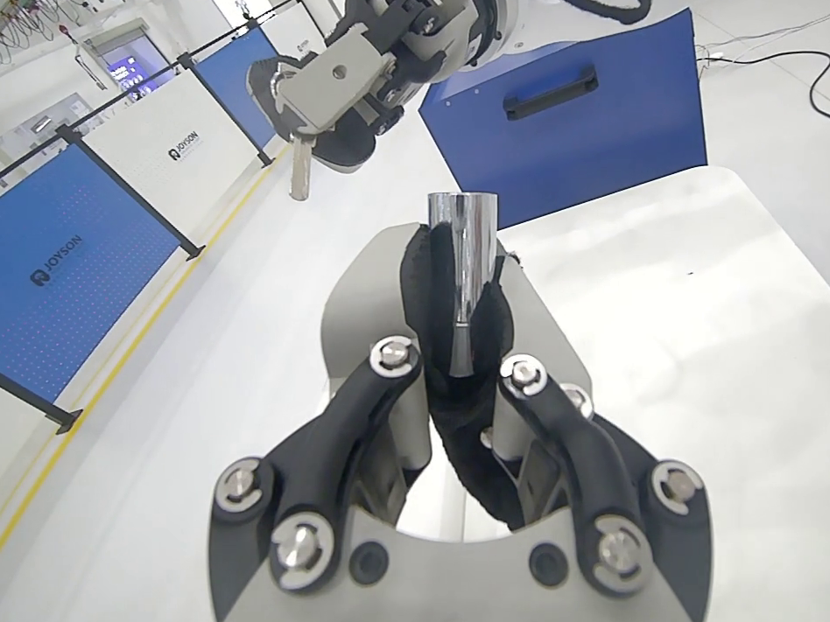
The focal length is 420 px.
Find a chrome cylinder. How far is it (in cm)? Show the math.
Pixel: (463, 237)
Edge pixels: (463, 192), (463, 376)
Span in the image = 376 - 192 = 184 px
True span ≈ 5.1 cm
Distance from the camera = focal length · true span / span in the image = 420 · 5.1 / 184 = 11.6 cm
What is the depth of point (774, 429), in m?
0.34
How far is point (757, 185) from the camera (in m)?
1.35
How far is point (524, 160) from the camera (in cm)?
70.5
